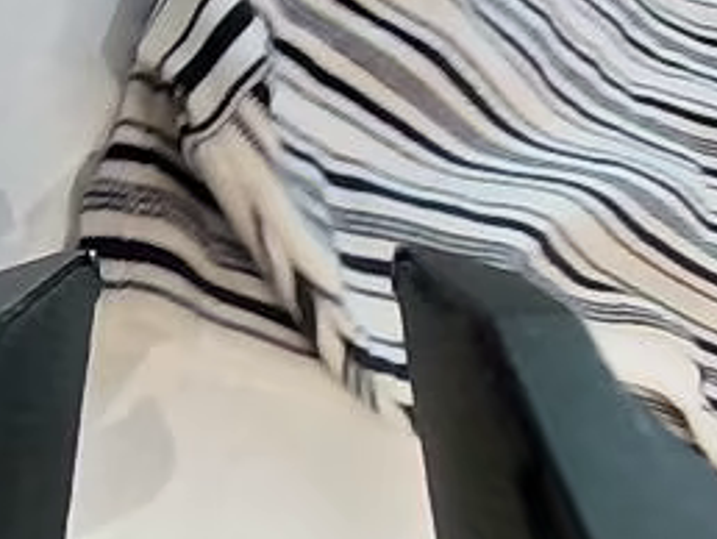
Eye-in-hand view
The distance from the camera to pixel (571, 20) comes out to 9 inches.
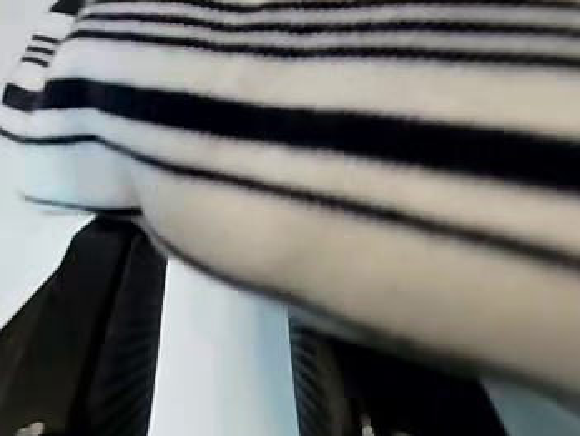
The distance from the camera to pixel (570, 275) comes out to 2 inches.
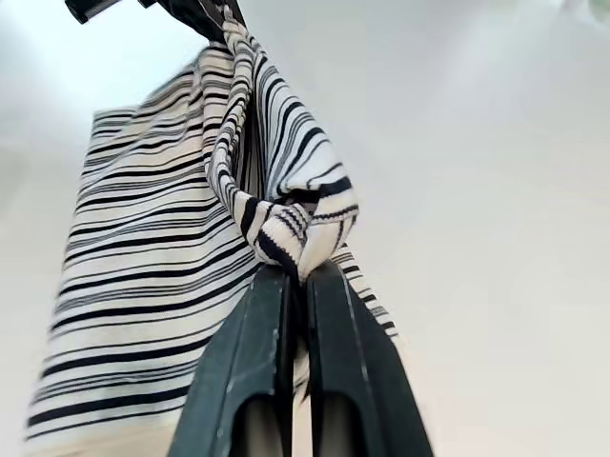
The distance from the camera to pixel (252, 65) comes out to 6 inches.
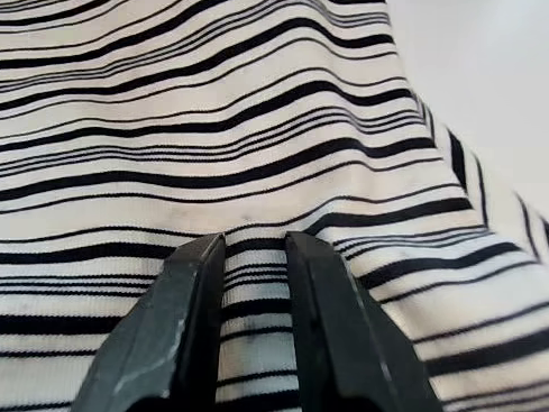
The distance from the camera to pixel (336, 266) comes out to 3 inches.
